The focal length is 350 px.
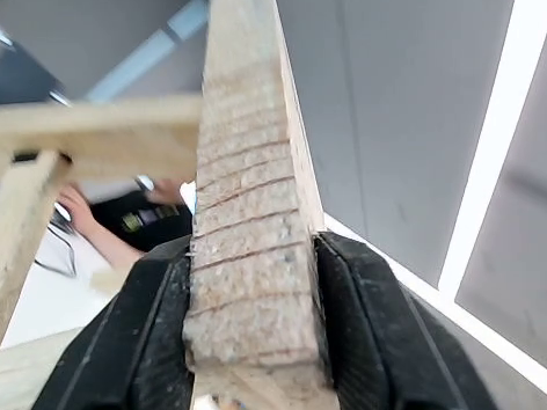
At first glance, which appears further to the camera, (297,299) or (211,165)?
(211,165)

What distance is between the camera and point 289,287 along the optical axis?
2.82 inches

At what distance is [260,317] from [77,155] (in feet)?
0.481

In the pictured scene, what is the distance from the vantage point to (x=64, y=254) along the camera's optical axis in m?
0.684

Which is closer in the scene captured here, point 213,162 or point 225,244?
point 225,244

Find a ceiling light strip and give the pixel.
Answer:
[502, 149]

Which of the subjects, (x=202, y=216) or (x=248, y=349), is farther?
(x=202, y=216)

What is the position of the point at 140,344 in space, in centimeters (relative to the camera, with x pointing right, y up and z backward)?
(-2.2, -2.3, -5.6)

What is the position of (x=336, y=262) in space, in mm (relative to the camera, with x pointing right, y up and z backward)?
(13, -12, -73)

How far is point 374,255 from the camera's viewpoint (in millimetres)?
73

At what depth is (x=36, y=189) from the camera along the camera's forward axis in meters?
0.151

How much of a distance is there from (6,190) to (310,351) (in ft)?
0.516

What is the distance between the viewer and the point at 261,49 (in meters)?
0.134

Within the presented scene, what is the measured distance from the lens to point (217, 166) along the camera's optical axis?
3.99 inches

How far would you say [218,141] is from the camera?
10.9 cm

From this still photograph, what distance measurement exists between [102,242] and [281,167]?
930 millimetres

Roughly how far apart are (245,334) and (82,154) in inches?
5.70

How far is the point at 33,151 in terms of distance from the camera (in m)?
0.165
